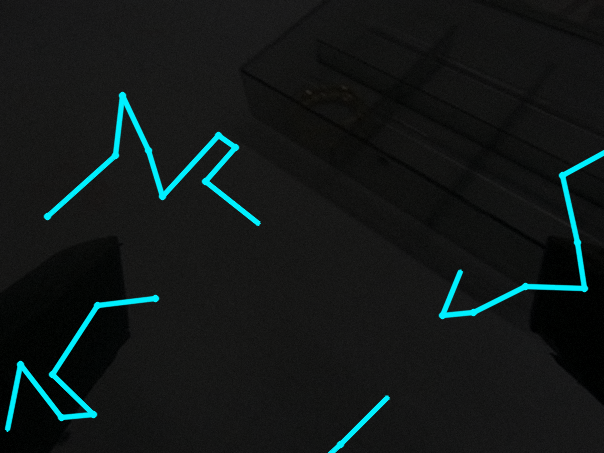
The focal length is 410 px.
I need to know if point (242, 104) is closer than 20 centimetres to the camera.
no

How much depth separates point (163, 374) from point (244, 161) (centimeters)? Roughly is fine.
about 5 centimetres

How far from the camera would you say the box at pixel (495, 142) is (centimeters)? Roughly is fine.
about 22 centimetres

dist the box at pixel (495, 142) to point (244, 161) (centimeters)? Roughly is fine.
about 14 centimetres

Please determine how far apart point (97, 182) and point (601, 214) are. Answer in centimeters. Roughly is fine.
about 27 centimetres

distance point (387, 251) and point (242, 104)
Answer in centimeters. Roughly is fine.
about 13 centimetres

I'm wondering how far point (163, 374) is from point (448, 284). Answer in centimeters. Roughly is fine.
about 14 centimetres

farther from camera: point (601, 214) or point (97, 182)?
point (97, 182)

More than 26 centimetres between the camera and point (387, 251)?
no

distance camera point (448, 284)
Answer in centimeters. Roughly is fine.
about 20 centimetres

